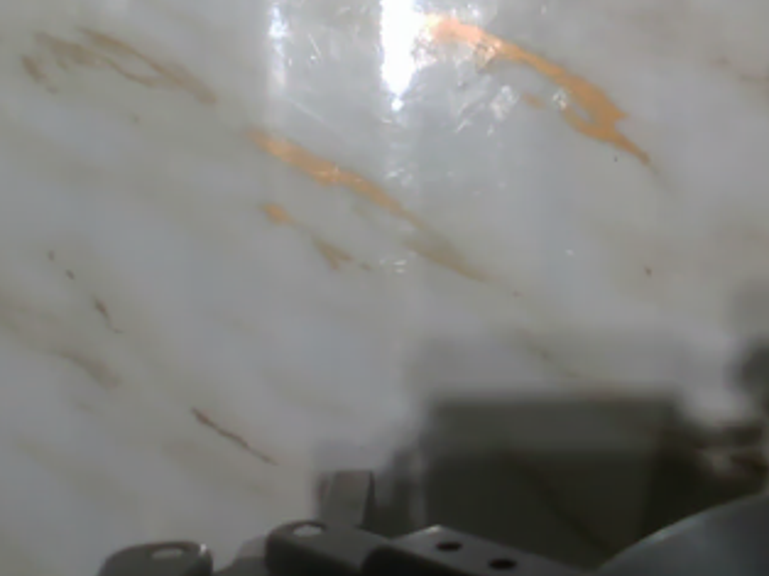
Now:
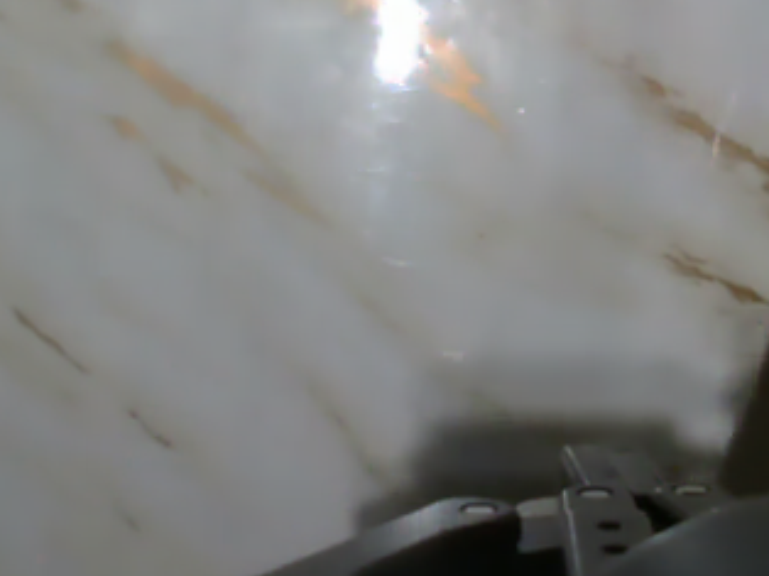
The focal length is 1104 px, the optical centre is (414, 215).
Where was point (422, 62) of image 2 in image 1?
[561, 105]
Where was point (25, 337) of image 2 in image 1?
[201, 436]
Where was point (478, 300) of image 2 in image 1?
[652, 337]
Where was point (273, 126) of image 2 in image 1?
[419, 190]
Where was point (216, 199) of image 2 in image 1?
[373, 272]
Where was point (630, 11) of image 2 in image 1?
[766, 23]
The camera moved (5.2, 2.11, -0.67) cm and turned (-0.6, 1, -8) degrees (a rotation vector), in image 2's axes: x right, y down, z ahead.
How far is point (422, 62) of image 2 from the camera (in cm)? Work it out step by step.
In image 1: (561, 105)
Lens distortion: small
With the camera's turn undone = (561, 105) rotated by (0.6, -1, 8) degrees = (556, 114)
Parallax in x = 556 - 422 = 134 px
Pixels from centre = 556 - 414 = 142 px
Depth = (focal length * move right - pixels from centre * move ahead) / parallax = (1104 * 5.2 - 142 * (-0.67)) / 134 = (5740.8 - (-95.14)) / 134 = 5835.94 / 134 = 43.6 cm
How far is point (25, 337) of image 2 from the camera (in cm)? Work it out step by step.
In image 1: (201, 436)
Lens distortion: small
With the camera's turn undone = (201, 436) rotated by (0.6, -1, 8) degrees = (153, 392)
Parallax in x = 153 - 25 = 128 px
Pixels from centre = 153 - 414 = -261 px
Depth = (focal length * move right - pixels from centre * move ahead) / parallax = (1104 * 5.2 - (-261) * (-0.67)) / 128 = (5740.8 - 174.87) / 128 = 5565.93 / 128 = 43.5 cm
